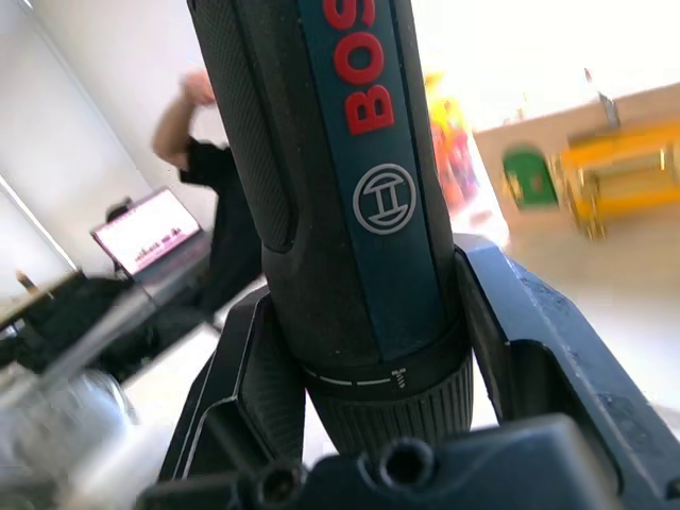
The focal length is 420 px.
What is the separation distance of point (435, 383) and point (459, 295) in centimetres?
1.7

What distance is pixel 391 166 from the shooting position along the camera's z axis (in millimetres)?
64

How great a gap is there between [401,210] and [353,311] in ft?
0.061

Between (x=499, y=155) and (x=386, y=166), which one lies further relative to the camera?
(x=499, y=155)

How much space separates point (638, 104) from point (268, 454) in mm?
419

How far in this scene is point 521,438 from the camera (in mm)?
46

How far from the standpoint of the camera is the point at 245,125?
0.064 m

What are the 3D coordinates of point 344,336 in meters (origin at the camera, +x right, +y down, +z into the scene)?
(0.001, 0.015, 0.072)

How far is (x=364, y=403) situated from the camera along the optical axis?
78mm

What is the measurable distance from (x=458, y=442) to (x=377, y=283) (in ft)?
0.091

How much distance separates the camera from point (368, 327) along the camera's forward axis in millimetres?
71

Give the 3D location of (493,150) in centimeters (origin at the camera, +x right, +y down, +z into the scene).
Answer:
(17.2, -11.3, 46.2)

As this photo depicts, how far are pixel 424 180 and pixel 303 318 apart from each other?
1.25 inches

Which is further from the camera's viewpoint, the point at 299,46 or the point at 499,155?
the point at 499,155

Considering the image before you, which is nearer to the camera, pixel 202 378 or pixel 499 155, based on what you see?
pixel 202 378

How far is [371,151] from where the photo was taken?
6.2cm

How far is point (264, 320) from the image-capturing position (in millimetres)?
78

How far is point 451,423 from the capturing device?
8.4 cm

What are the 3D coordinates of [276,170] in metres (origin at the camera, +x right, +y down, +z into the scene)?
(-0.010, -0.012, 0.064)

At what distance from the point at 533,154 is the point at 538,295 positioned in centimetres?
42.0

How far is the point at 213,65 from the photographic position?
0.065 meters
